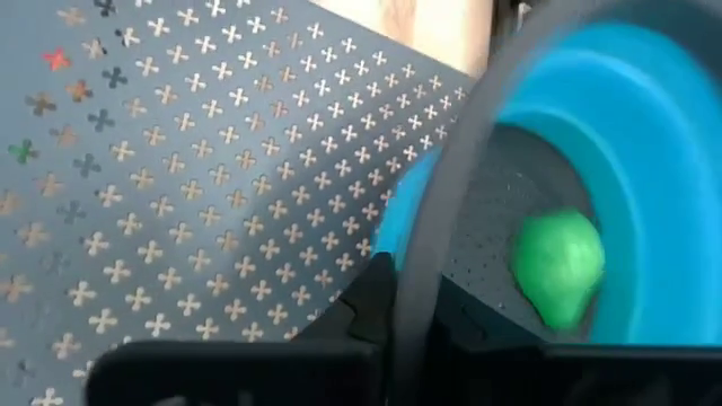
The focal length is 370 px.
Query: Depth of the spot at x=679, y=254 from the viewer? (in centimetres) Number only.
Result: 16.4
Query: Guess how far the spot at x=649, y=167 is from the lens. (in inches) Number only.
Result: 6.5
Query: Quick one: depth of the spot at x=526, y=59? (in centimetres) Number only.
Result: 8.3
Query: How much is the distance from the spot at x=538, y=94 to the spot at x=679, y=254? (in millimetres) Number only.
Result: 100
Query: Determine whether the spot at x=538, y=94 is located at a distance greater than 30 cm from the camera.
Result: no
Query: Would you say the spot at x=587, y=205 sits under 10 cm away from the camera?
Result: no
